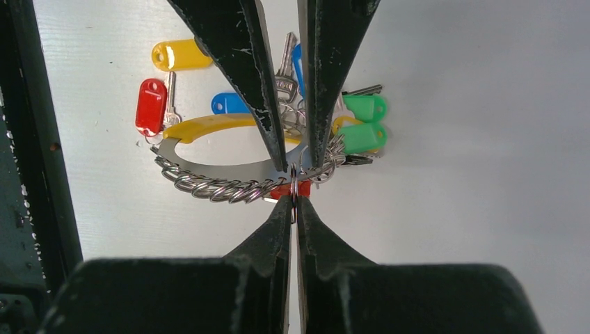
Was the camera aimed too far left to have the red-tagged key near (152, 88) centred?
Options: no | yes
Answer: no
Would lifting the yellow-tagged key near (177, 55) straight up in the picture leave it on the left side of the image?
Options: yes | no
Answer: yes
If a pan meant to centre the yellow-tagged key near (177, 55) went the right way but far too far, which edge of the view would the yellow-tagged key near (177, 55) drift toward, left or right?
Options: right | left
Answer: right
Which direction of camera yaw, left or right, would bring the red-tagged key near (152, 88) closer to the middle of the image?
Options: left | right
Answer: left
